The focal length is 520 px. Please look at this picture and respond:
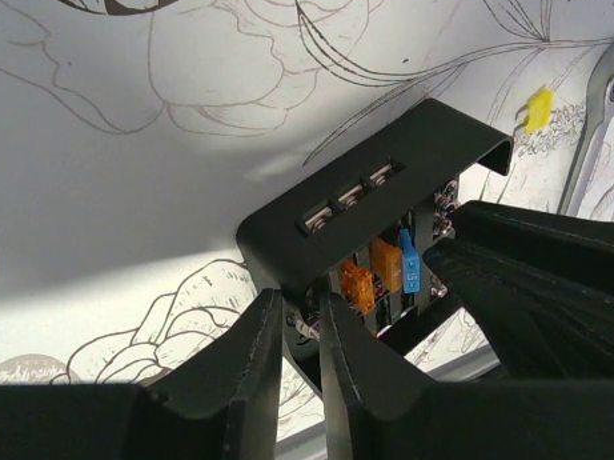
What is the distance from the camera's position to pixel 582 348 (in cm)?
13.6

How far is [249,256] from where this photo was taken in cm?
15.6

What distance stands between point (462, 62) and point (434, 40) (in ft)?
0.069

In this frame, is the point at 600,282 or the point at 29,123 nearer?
the point at 29,123

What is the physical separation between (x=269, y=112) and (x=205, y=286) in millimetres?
58

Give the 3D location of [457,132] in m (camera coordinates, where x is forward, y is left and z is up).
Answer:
(0.165, -0.047, 0.031)

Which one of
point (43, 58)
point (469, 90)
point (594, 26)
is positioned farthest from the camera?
point (594, 26)

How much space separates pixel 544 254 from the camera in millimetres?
155

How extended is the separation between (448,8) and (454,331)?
9.09 inches

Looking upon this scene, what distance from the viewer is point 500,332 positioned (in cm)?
16.2

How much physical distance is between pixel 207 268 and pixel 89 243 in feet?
0.130

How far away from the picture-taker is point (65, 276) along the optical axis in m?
0.127

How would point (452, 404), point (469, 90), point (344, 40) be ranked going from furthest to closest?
point (469, 90)
point (344, 40)
point (452, 404)

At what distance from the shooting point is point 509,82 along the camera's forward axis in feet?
0.692

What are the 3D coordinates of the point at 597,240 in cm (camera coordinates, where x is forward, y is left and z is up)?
(14.2, -7.9, -0.3)

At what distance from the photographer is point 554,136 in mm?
269

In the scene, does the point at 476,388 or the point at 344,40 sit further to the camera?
the point at 344,40

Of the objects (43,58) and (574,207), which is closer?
(43,58)

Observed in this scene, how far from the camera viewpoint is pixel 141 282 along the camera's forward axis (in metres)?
0.144

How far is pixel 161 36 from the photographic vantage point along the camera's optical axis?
0.110 meters

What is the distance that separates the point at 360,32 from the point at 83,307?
10.5 cm

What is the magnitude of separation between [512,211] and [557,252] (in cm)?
1.8

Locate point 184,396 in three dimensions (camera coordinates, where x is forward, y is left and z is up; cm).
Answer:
(7.4, 1.7, -2.4)
